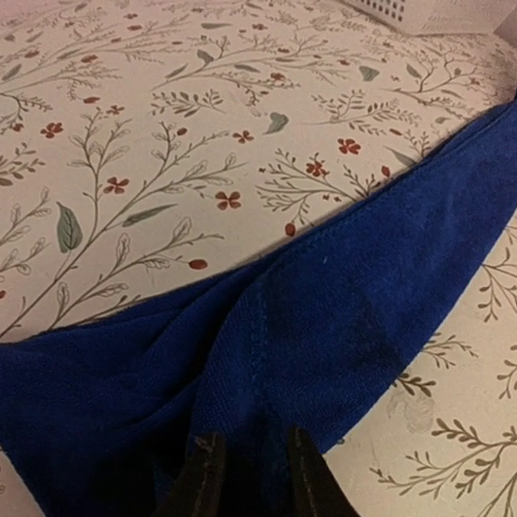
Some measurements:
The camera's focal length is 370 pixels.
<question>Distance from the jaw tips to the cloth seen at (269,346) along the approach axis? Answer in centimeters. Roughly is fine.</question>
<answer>It's 5 cm.</answer>
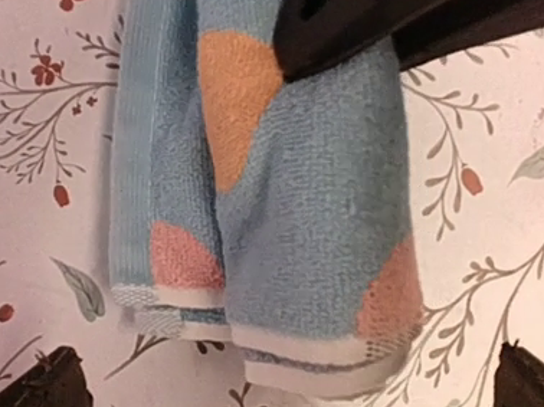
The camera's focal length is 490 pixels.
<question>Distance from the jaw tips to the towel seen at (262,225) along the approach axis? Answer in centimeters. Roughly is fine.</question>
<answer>It's 3 cm.</answer>
